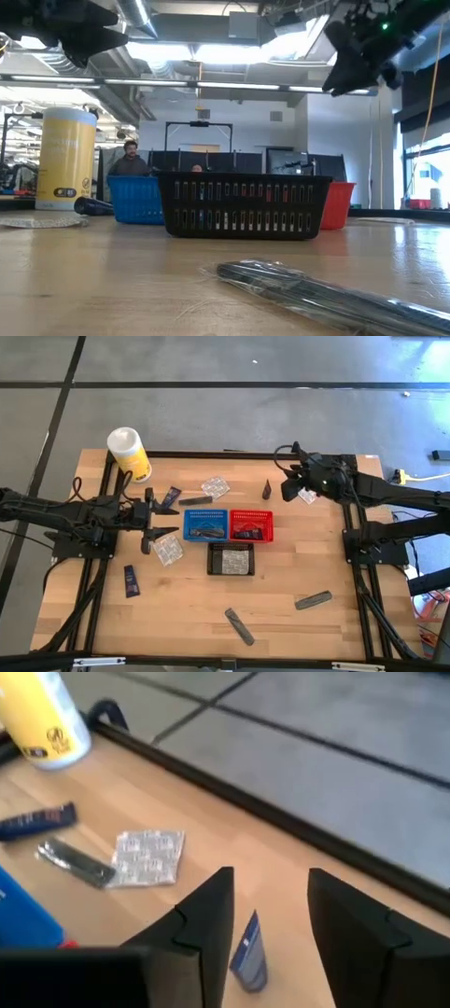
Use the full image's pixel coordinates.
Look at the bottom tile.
Relative to the TCP, is the slim grey tube at (x=75, y=860) off to the right?
Answer:
no
Which way, and how far, should the hand shift sideways to be centered on the small upright dark navy tube at (x=249, y=950) (mm)? No need to be exact.
Answer:
6 to the left
Where along the depth axis is the slim grey tube at (x=75, y=860), counting from the camera (mm)? No need to be exact. Leave out the unit.
Answer:
409
Vertically, in the gripper's view, how far is the small upright dark navy tube at (x=249, y=950) from the jaws' center line (mm)? No need to be exact.
Answer:
114 down
In the direction the gripper is pointing, how far off is the small upright dark navy tube at (x=249, y=950) (mm)? No need to be exact. Leave out the unit.
Answer:
95
So is the dark navy sachet at (x=31, y=821) left of the fingers, or right of them?
Answer:
left
